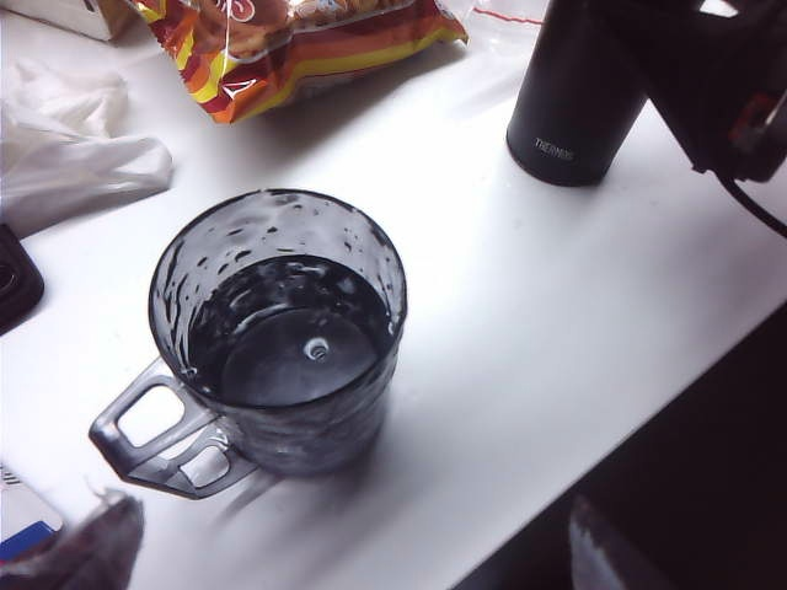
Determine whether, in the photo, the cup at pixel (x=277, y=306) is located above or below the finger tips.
Above
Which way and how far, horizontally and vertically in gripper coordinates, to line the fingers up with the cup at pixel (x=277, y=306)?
Left 4.5cm, down 3.6cm
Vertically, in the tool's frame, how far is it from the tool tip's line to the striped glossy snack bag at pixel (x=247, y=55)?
Up 5.0cm
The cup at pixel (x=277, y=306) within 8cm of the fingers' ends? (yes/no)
No
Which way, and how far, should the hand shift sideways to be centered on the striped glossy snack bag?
Left 6.9cm
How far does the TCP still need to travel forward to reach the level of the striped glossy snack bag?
22.9cm
